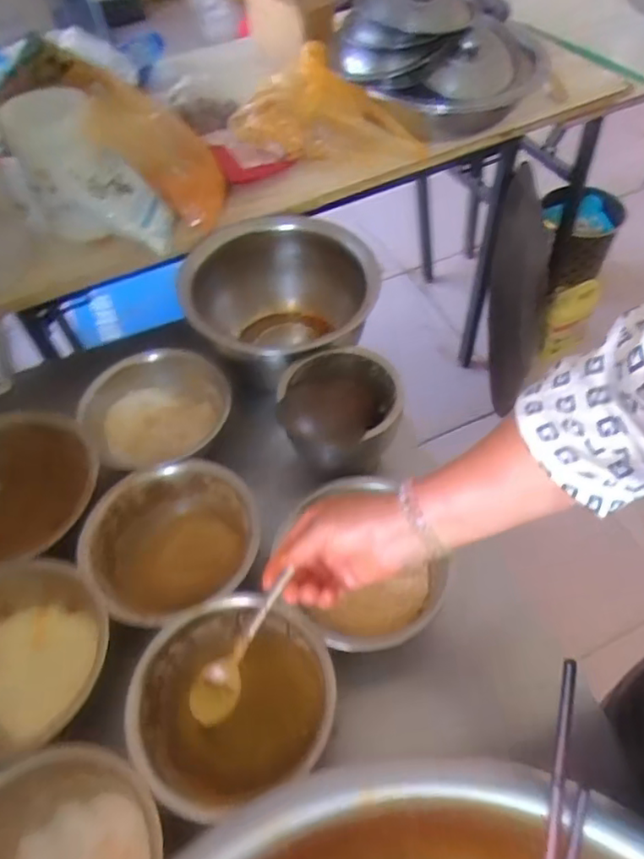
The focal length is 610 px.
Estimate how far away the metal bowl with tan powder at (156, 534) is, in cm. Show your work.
Opposite edges: (77, 544), (259, 544)
Physical span: about 20.9 cm
Span in the image = 259 - 77 = 182 px
Distance = focal length * physical span / span in the image = 610 * 20.9 / 182 = 70.0 cm
